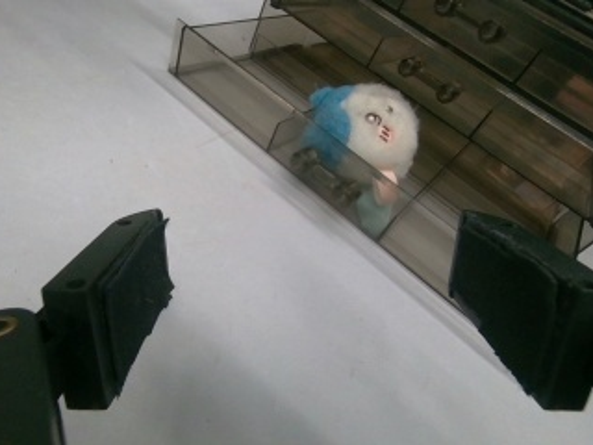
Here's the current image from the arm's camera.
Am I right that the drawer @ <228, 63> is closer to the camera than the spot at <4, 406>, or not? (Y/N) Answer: N
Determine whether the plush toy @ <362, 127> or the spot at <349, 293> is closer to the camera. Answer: the spot at <349, 293>
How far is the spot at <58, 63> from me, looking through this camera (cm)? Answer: around 19.1 centimeters
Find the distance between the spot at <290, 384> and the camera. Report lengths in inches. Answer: around 5.0 inches
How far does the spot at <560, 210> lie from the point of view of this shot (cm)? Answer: around 21.6 centimeters
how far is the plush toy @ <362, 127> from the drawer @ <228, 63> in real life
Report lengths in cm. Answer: around 7.4 centimeters
